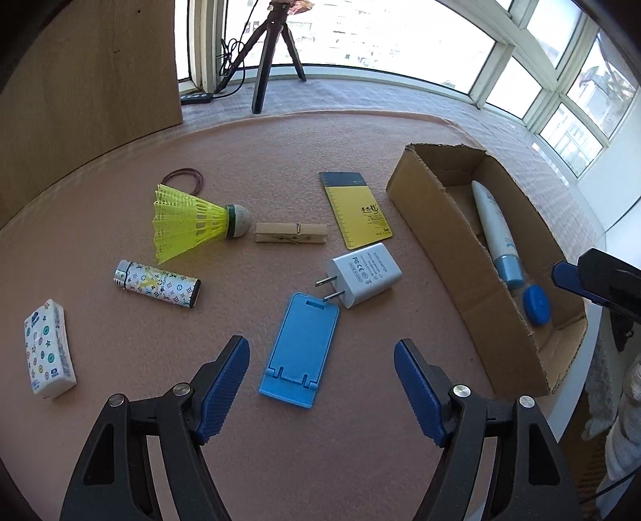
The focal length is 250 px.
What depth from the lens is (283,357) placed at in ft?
0.517

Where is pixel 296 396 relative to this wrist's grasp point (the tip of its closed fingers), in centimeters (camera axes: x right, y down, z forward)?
(-1.7, 4.6, 1.8)

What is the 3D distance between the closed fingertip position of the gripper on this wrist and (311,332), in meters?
0.039

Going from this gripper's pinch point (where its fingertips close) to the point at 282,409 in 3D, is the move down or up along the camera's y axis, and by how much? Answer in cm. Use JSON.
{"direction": "down", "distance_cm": 5.5}

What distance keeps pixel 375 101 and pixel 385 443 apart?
53.3 cm

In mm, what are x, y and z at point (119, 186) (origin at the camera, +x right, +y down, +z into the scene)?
(-238, -103, 203)

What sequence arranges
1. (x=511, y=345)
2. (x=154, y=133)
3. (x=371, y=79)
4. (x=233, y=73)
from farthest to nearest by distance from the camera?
(x=371, y=79), (x=233, y=73), (x=154, y=133), (x=511, y=345)

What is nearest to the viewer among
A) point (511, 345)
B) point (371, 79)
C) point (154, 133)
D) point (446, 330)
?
point (511, 345)

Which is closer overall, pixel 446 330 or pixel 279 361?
pixel 279 361

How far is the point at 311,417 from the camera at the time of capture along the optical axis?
145 millimetres

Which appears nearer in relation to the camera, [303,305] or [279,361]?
[279,361]

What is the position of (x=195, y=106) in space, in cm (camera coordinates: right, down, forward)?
(-21.1, -27.9, 30.1)

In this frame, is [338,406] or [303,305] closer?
[338,406]

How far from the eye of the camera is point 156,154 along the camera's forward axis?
0.233 m

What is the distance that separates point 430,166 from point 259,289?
0.734 feet

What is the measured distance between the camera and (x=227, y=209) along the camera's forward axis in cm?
17.8

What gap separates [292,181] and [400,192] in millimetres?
109

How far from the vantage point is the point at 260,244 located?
19.9 cm

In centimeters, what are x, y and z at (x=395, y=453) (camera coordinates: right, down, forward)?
(5.3, 13.0, 13.9)

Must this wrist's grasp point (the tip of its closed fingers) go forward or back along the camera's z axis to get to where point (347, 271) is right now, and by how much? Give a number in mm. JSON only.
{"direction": "forward", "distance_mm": 44}

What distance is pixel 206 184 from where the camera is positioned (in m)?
0.220

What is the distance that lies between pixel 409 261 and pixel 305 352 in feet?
0.413

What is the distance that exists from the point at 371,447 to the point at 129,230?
0.911ft

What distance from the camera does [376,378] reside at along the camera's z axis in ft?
0.540

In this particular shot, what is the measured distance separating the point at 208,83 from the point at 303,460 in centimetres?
53.0

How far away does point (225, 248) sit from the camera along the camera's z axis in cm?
19.1

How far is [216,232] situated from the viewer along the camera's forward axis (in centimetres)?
17.7
